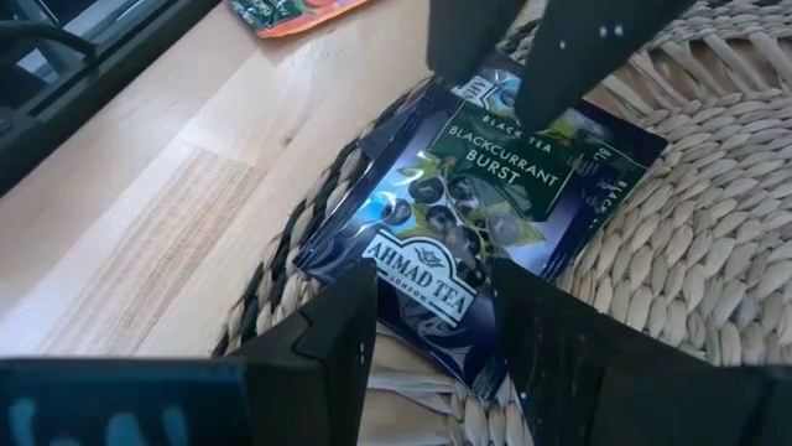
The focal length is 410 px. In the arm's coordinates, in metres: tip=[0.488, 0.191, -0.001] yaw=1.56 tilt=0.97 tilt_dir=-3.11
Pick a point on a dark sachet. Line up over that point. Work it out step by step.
Dark sachet: pixel (463, 200)
Where the gripper would land: (436, 293)
Error right in the image: about 0.009 m
Error up in the image: about 0.027 m
Image right, in the arm's axes = (cos(yaw), sin(yaw)) = (cos(1.56), sin(1.56)) = (0.011, 1.000)
Image up, in the arm's axes = (-sin(yaw), cos(yaw)) = (-1.000, 0.011)
Move = error right * image right + error up * image up = 0.009 * (0.011, 1.000) + 0.027 * (-1.000, 0.011) = (-0.027, 0.009) m
Target = tip + move = (0.488, 0.191) + (-0.027, 0.009) = (0.461, 0.200) m
Distance to move = sqrt((-0.027)^2 + 0.009^2) = 0.028 m
Already lined up (within 0.02 m)? 0.028 >= 0.02, so no
